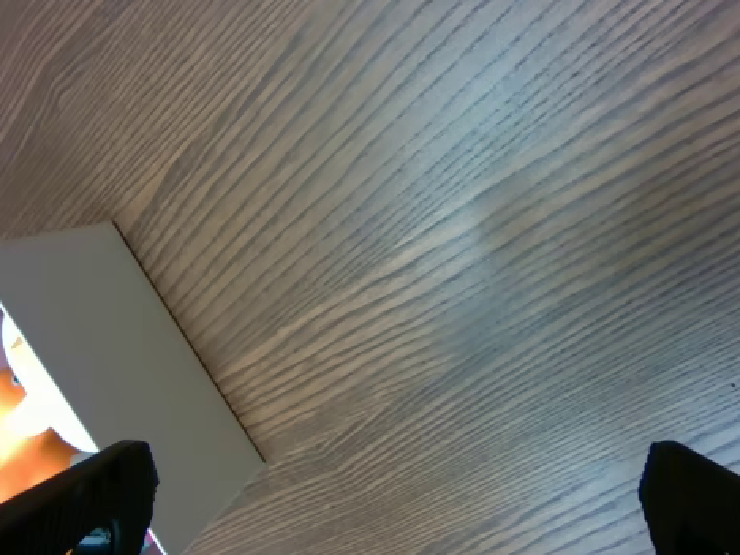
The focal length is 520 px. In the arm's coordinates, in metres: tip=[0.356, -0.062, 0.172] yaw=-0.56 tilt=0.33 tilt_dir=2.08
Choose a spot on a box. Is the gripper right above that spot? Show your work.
Box: at (56, 285)
Going straight down, the gripper lands at: (495, 260)
Gap right in the image ≈ -0.226 m
Gap up in the image ≈ -0.018 m
Image right, in the arm's axes = (cos(yaw), sin(yaw)) = (cos(-0.56), sin(-0.56)) = (0.847, -0.531)
Image up, in the arm's axes = (-sin(yaw), cos(yaw)) = (0.531, 0.847)
Move = gap right × image right + gap up × image up = -0.226 × (0.847, -0.531) + (-0.018) × (0.531, 0.847) = (-0.201, 0.105) m
New position = tip + move = (0.356, -0.062) + (-0.201, 0.105) = (0.155, 0.043) m
Length of the move = √((-0.201)² + 0.105²) = 0.227 m
Lined up (within 0.02 m)? 0.227 ≥ 0.02, so no
